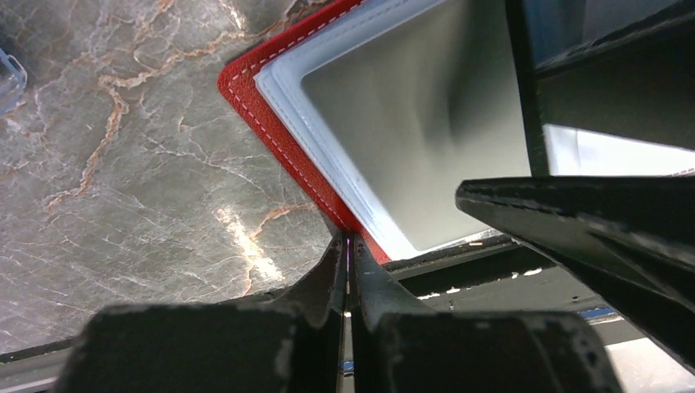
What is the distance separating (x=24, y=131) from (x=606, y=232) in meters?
0.153

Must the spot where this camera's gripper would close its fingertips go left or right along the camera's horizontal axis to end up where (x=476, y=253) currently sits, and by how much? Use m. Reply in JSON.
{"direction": "right", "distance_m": 0.066}

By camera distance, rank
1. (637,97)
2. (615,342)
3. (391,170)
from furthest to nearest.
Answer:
1. (615,342)
2. (391,170)
3. (637,97)

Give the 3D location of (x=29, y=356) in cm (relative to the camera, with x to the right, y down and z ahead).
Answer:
(-18.3, 9.0, 19.9)

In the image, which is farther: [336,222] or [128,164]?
[336,222]

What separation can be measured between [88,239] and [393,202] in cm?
12.2

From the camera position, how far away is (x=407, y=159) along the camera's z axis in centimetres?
11.1

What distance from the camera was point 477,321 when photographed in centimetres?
3.3

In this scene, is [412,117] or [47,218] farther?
[47,218]

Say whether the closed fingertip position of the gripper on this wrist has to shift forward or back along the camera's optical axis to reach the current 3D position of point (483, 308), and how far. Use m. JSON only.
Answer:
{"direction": "forward", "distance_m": 0.052}

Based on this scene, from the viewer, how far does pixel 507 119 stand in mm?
104

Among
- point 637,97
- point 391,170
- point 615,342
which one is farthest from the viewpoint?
point 615,342

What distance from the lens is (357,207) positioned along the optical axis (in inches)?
4.97

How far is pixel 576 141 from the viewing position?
11.4 centimetres

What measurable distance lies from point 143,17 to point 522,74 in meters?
0.100

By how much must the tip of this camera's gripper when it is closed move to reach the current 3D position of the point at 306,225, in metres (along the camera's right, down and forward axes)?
(-0.017, -0.007, -0.004)

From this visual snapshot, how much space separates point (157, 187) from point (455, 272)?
14.4 cm

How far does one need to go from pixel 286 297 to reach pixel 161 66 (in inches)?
2.82

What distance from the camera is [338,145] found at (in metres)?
0.108

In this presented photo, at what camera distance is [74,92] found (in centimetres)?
10.0

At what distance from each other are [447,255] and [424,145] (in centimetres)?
9.3

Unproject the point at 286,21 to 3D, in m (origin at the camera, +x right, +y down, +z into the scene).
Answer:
(-0.017, -0.046, 0.092)

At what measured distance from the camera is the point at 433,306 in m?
0.195

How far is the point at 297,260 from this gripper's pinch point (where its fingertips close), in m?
0.028

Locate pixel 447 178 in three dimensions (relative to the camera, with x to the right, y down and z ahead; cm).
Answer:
(3.1, -0.6, 11.7)

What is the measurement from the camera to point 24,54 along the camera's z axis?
9.2cm

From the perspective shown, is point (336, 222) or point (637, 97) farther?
point (336, 222)
